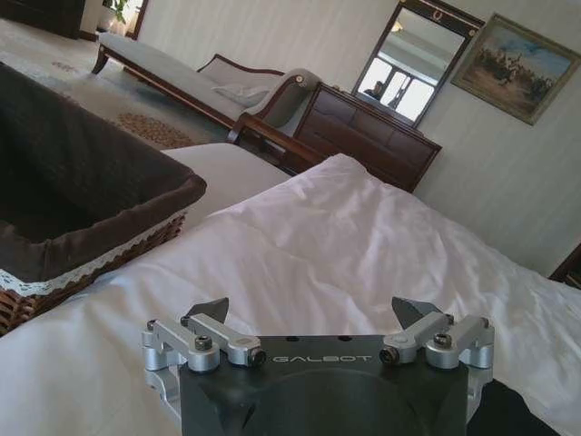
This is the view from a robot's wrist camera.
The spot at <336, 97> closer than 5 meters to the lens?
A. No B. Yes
B
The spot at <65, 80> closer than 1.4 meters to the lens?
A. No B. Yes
A
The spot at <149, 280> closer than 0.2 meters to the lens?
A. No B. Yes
A
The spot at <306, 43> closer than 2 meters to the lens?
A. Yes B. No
B
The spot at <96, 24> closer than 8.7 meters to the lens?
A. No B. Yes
B
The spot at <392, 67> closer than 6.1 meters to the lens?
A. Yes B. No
A
